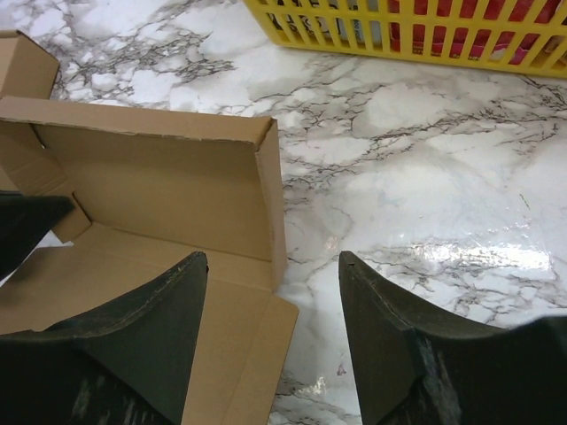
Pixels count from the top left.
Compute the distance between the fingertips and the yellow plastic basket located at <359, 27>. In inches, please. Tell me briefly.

That's about 8.5 inches.

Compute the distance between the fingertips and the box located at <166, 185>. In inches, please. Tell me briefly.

That's about 5.7 inches.

